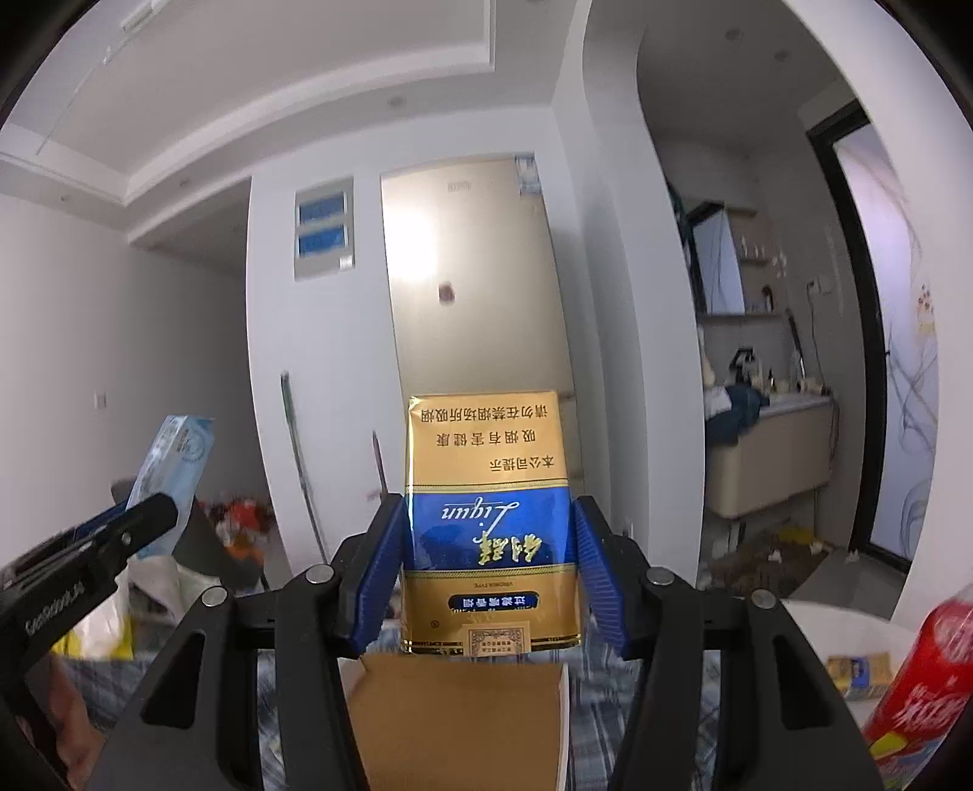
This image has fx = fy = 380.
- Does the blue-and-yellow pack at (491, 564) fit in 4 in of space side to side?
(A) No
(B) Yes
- B
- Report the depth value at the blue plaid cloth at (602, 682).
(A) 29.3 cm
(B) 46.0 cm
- A
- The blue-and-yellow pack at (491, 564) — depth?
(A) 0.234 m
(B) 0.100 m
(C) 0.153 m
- B
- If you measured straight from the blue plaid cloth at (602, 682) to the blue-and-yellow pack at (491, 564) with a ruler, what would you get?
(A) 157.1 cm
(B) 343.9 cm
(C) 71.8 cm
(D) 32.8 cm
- D
